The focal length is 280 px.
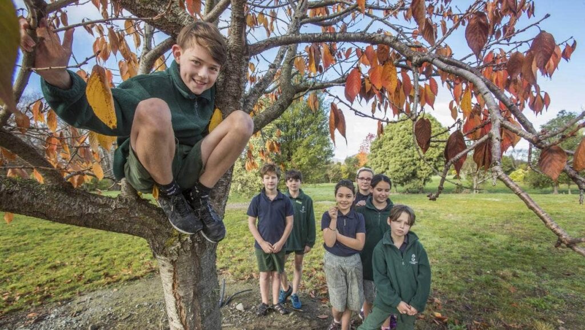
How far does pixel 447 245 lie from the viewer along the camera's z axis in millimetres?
6211

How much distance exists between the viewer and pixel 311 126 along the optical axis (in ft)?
49.6

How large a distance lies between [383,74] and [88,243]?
7911 millimetres

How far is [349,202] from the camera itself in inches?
116

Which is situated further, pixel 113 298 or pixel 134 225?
pixel 113 298

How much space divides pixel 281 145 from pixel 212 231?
13357 millimetres

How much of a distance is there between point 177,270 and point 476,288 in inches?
167

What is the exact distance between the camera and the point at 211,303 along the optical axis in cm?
173

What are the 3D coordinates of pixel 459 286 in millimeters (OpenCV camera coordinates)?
(2449, 1781, 4082)

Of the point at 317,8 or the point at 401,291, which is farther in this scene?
the point at 317,8

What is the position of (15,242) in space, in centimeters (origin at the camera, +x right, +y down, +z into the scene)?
(-667, 186, 668)

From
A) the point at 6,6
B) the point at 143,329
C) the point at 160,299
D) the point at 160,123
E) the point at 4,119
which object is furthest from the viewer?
the point at 160,299

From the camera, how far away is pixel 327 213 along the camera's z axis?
9.57 ft

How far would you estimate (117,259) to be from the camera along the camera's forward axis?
5.47m

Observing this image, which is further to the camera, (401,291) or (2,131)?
(401,291)

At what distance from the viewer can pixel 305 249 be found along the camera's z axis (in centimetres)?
367

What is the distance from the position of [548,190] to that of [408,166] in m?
9.47

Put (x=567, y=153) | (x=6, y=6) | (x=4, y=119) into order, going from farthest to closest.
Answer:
1. (x=4, y=119)
2. (x=567, y=153)
3. (x=6, y=6)

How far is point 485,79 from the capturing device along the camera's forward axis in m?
0.97

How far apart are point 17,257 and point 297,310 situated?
6037 mm

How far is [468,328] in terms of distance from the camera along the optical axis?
2988 mm

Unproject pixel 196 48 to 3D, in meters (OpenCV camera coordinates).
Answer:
(-0.49, -0.59, 1.42)

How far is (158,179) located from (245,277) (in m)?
3.48
